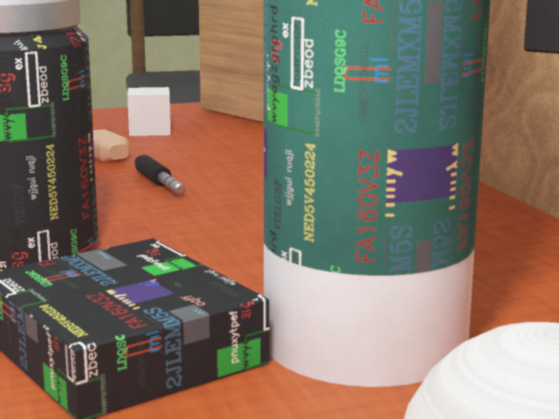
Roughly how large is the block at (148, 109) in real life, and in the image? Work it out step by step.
Real span ≈ 3.3 cm
Edges: (148, 88), (149, 134)
Apparent span = sqrt((149 - 148)^2 + (134 - 88)^2) = 46 px
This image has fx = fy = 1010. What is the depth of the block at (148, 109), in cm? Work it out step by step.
Distance from the camera = focal length * real span / apparent span = 1010 * 3.3 / 46 = 72.5 cm
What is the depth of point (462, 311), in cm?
35.3
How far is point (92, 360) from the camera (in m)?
0.314
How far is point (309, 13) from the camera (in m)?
0.314
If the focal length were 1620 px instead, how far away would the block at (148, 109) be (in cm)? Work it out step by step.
Distance from the camera = focal length * real span / apparent span = 1620 * 3.3 / 46 = 116.2 cm
